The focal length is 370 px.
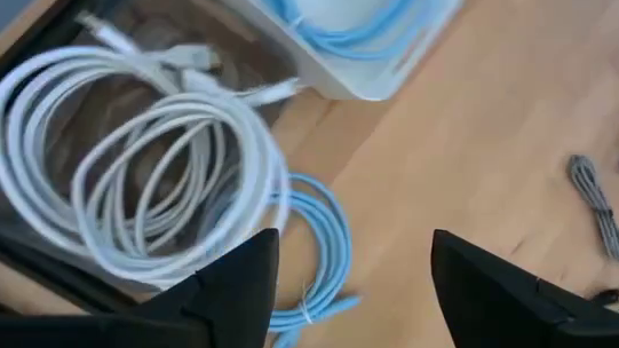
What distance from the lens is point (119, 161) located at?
276 millimetres

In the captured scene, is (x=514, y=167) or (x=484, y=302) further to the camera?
(x=514, y=167)

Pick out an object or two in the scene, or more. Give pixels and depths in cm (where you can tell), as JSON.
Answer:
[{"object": "white cable coil", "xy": [121, 167]}, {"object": "light-blue coil", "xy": [316, 246], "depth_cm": 36.7}]

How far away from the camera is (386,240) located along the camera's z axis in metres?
0.389

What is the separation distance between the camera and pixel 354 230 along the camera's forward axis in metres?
0.378

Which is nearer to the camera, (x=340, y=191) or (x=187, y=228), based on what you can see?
(x=187, y=228)

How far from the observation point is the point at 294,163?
0.355 meters

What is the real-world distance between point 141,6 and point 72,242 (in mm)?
193

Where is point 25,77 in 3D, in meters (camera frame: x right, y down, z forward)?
(-0.204, -0.069, 0.270)

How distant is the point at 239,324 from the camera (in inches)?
2.84

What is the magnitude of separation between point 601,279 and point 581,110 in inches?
9.17

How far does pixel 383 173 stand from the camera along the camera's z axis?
15.05 inches

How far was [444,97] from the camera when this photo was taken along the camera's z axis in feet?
1.299

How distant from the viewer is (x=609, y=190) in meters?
0.475

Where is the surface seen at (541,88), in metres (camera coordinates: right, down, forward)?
(0.276, -0.101, 0.431)

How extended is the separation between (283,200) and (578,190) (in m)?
0.388

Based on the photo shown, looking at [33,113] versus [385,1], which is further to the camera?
[385,1]

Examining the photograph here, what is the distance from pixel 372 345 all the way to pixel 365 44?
0.309 m
